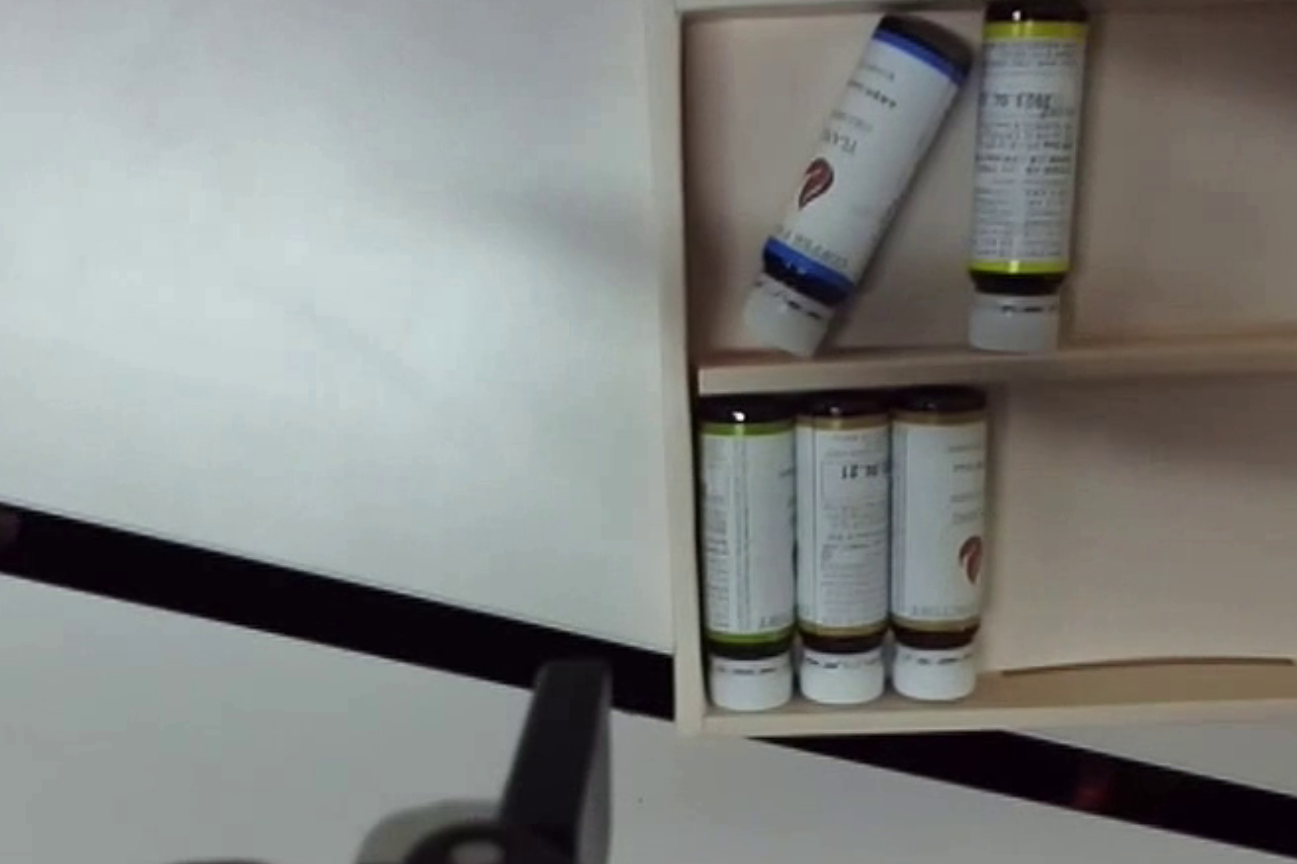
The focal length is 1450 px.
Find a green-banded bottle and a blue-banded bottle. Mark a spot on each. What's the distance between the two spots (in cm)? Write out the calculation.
Green-banded bottle: at (750, 534), depth: about 35.6 cm
Blue-banded bottle: at (863, 171), depth: about 33.1 cm
Gap across the image: about 8.6 cm
Depth gap = 35.6 - 33.1 = 2.5 cm
Total distance = sqrt(gap across the image^2 + depth gap^2) = sqrt(8.6^2 + 2.5^2) = 9.0 cm
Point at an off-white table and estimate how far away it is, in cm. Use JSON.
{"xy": [56, 240], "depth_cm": 35.0}
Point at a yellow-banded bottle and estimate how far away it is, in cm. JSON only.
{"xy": [1025, 163], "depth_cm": 33.4}
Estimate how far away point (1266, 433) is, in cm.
37.4
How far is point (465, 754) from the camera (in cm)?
39.4
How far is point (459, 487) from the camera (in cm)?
37.2
